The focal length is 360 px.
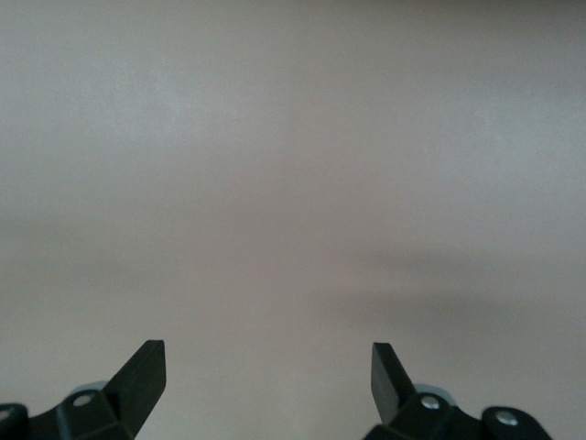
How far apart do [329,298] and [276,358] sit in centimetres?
13.7

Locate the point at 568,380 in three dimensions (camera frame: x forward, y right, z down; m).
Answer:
(0.587, 0.456, 0.266)

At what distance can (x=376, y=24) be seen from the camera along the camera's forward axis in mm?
504

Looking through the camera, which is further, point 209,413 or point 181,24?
point 209,413

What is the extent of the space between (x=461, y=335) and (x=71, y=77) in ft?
2.386

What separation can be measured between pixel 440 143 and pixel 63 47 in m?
0.575

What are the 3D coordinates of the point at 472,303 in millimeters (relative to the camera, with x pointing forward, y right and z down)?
(569, 285, 133)

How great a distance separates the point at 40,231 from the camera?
1.835ft

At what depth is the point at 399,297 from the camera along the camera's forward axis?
0.569 meters

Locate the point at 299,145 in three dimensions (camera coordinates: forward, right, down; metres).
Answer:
(0.533, 0.007, -0.114)

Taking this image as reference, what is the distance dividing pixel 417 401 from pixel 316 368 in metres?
0.523

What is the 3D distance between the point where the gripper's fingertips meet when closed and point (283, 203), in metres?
0.394

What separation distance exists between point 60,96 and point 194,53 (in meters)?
0.213

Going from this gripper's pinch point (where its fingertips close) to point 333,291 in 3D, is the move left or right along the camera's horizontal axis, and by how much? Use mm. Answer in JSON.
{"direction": "right", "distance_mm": 72}

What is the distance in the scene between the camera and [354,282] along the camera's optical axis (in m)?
0.566

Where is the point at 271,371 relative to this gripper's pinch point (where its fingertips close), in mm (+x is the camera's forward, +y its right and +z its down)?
(429, -29, 192)

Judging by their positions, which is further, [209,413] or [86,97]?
[209,413]

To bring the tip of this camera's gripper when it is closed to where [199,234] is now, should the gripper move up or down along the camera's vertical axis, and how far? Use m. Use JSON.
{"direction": "up", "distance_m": 0.040}

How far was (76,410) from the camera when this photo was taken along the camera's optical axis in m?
0.101

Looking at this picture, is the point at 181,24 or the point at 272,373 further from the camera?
the point at 272,373

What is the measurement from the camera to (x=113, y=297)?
57.5 centimetres

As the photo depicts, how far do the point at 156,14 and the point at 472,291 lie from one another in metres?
0.637

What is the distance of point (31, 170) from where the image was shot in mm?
544

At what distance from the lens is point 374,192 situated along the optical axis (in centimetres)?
54.3

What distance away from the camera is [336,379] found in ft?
1.948
